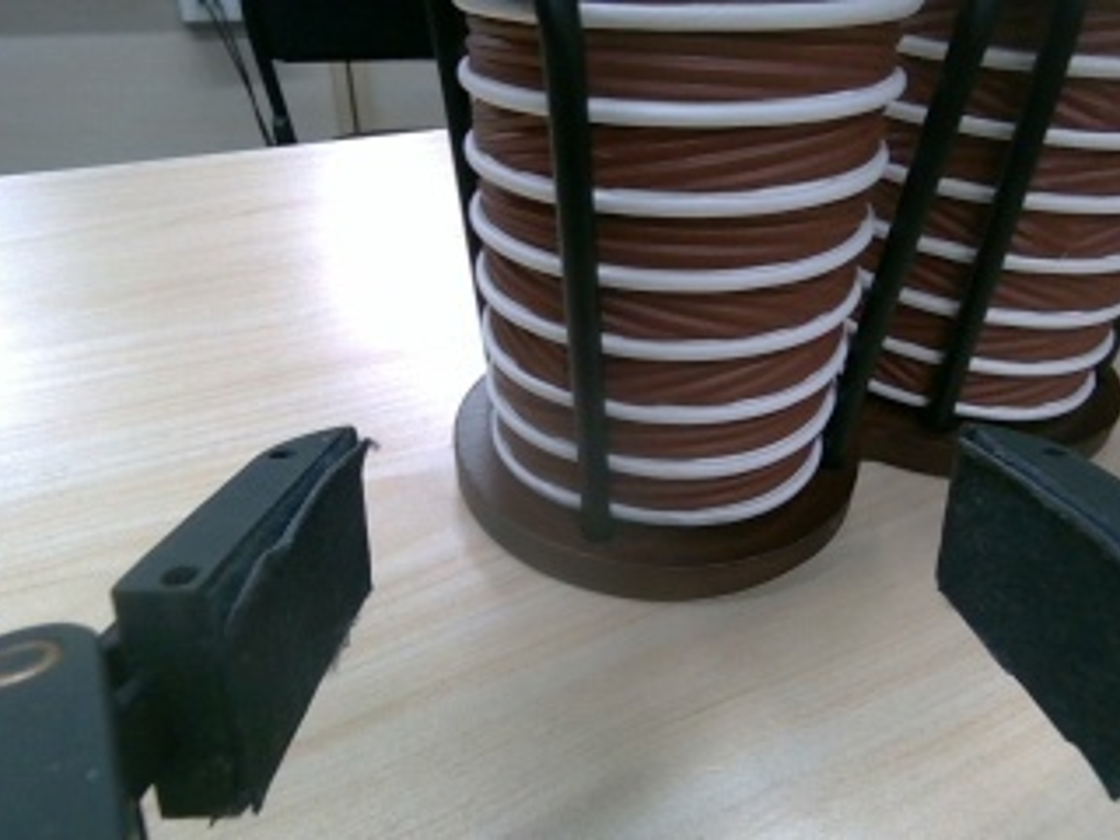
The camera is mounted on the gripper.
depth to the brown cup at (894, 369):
8.3 inches
